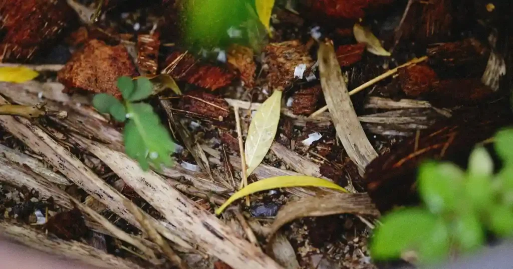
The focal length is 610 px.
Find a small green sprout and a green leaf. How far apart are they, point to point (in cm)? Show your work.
Small green sprout: at (138, 122), depth ≈ 32.1 cm
Green leaf: at (402, 233), depth ≈ 26.8 cm
Gap across the image ≈ 13.7 cm
Depth gap = 32.1 - 26.8 = 5.3 cm
Straight-line distance = √(gap across the image² + depth gap²) = √(13.7² + 5.3²) = 14.7 cm
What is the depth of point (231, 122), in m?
0.34
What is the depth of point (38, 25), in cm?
33.9
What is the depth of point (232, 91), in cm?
34.4
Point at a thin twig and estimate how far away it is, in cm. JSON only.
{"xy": [374, 81], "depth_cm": 33.1}
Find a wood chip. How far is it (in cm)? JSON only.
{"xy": [343, 108], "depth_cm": 32.6}
